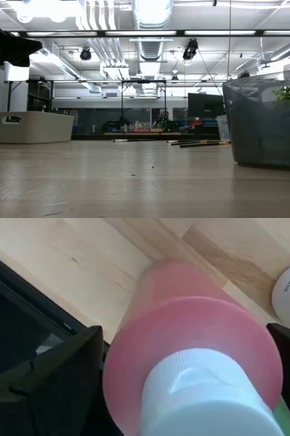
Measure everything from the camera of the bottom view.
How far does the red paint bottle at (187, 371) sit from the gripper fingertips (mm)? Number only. 51
